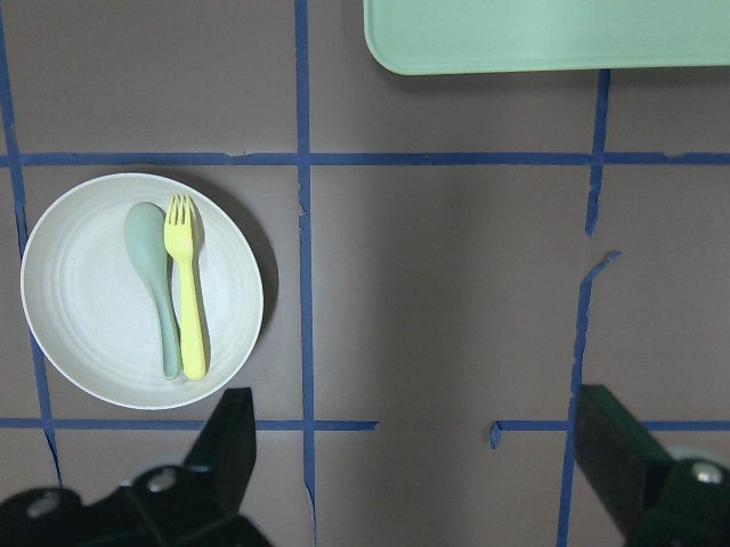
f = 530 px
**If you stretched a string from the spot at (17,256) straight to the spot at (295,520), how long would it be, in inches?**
Approx. 13.6 inches.

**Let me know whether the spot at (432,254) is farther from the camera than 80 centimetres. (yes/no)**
No.

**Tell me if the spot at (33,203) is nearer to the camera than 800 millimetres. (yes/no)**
Yes.

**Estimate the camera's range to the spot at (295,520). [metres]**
Approx. 0.510 metres.

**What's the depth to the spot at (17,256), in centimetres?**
Approx. 45.5 centimetres.

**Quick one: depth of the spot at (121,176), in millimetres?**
Approx. 413 millimetres.

